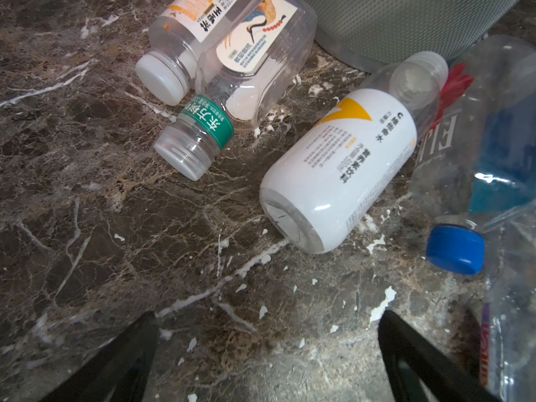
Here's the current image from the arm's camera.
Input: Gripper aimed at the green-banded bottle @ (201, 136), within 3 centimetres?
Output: no
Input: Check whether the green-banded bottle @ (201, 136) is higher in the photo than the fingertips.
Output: yes
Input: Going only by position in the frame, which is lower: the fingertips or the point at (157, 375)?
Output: the point at (157, 375)
